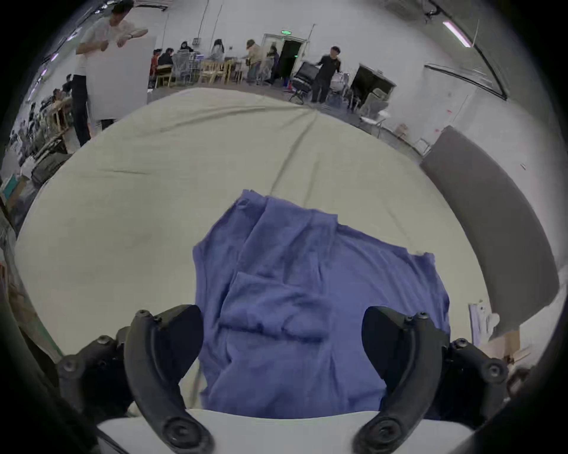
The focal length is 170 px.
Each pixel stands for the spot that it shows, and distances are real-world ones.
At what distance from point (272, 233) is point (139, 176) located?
0.32 meters

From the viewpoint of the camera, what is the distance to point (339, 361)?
0.17 m

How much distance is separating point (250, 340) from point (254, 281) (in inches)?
2.94

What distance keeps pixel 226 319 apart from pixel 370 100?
4197 mm

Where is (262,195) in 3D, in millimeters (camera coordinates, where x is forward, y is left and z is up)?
(322, 42, 64)

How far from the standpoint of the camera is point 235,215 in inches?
10.63

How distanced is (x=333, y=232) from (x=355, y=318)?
15.3cm

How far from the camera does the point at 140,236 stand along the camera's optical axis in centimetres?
20.4

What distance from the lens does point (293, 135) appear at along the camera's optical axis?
54.9 centimetres

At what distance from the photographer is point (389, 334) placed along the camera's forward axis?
0.06 m

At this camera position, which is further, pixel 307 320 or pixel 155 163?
pixel 155 163

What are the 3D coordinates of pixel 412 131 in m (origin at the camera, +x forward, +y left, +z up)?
(5.139, -5.604, 4.198)

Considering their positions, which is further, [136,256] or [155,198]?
[155,198]

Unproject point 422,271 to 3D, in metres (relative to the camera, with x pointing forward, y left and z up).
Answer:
(0.316, -0.342, -0.108)

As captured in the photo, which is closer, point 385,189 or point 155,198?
point 155,198

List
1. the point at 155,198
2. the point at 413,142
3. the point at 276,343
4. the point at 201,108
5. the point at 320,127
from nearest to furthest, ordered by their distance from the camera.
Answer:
the point at 276,343 → the point at 155,198 → the point at 201,108 → the point at 320,127 → the point at 413,142

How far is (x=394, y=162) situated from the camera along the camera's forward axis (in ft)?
2.63

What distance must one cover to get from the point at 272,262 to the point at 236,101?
0.88 metres

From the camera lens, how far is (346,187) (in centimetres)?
43.0

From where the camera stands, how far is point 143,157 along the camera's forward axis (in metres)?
0.30

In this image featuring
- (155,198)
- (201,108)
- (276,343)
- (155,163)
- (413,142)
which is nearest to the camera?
(276,343)

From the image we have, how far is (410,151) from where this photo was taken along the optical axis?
4.81 metres

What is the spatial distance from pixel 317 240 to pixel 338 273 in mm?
66
